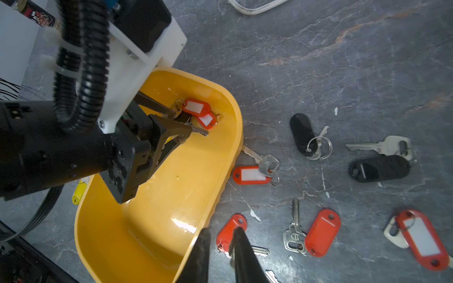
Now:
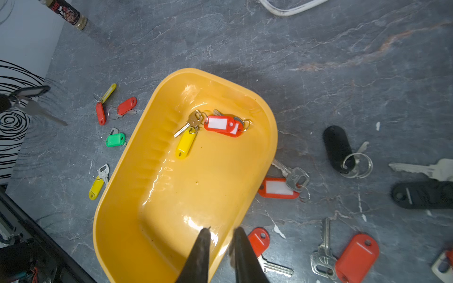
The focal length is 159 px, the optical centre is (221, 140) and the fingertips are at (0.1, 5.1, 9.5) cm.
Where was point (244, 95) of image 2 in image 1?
[213, 89]
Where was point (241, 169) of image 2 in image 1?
[216, 160]
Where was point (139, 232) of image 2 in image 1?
[124, 230]
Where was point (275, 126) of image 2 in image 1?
[240, 116]
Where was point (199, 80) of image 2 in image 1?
[172, 77]
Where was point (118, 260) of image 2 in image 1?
[101, 258]
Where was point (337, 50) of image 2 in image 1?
[299, 44]
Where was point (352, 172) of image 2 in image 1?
[315, 154]
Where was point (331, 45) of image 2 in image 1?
[293, 40]
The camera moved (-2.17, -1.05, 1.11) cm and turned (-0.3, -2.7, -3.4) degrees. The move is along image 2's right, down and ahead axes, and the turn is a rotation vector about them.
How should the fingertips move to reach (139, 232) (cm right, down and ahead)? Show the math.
Match in image 1: (124, 230)
Lens distortion: small
With the camera's turn undone = (124, 230) rotated by (0.3, 2.7, 3.4) degrees = (129, 221)
Disparity in y = 221 - 232 = -11 px
Pixels from centre = 221 - 140 = 81 px
Depth = (focal length × move down - pixels from centre × move ahead) / disparity = (159 × (-1.05) - 81 × 1.11) / (-11) = (-166.95 - 89.91) / (-11) = -256.86 / (-11) = 23.4 cm
Right of the camera ≈ -12.1 cm
Down from the camera ≈ 12.6 cm
From the fingertips = (right, down, depth) - fingertips = (-12.1, 12.6, 23.4) - (0.1, 5.1, 9.5) = (-12.2, 7.5, 13.9) cm
If I closed now, would that point be between the fingertips? no
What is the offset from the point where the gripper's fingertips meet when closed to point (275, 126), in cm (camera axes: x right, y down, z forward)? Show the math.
Match in image 1: (240, 116)
Lens distortion: small
With the camera's turn undone = (240, 116) rotated by (0.3, 2.7, 3.4) degrees = (249, 116)
Disparity in x = 249 - 275 = -26 px
Pixels from centre = 249 - 221 = 28 px
Depth = (focal length × move right - pixels from centre × move ahead) / disparity = (159 × (-2.17) - 28 × 1.11) / (-26) = (-345.03 - 31.08) / (-26) = -376.11 / (-26) = 14.5 cm
Right of the camera = (x - centre x) × depth / focal length = (275 - 221) × 14.5 / 159 = 4.9 cm
Down from the camera = (y - centre y) × depth / focal length = (126 - 140) × 14.5 / 159 = -1.3 cm
From the fingertips = (right, down, depth) - fingertips = (4.9, -1.3, 14.5) - (0.1, 5.1, 9.5) = (4.8, -6.4, 5.0) cm
If I closed now, would that point be between the fingertips? no
